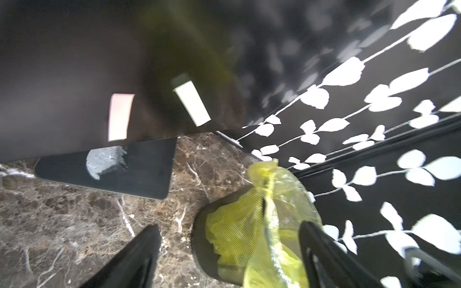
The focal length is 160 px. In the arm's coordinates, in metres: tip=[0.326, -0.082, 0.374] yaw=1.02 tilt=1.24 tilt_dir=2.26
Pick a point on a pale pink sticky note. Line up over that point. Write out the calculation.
Pale pink sticky note: at (120, 100)
Going straight down, the gripper lands at: (96, 257)
Offset right in the image ≈ -0.077 m, after correcting for the viewing angle (in raw pixels, the point is right of the landing spot)
Offset up in the image ≈ 0.125 m
Image right, in the arm's axes = (cos(yaw), sin(yaw)) = (cos(1.02), sin(1.02)) = (0.523, 0.852)
Image up, in the arm's axes = (-sin(yaw), cos(yaw)) = (-0.852, 0.523)
Move = offset right × image right + offset up × image up = -0.077 × (0.523, 0.852) + 0.125 × (-0.852, 0.523) = (-0.147, 0.000) m
Target = tip + move = (0.326, -0.082) + (-0.147, 0.000) = (0.179, -0.082) m
Length of the move = √((-0.147)² + 0.000²) = 0.147 m
Lined up already (within 0.02 m)? 0.147 ≥ 0.02, so no
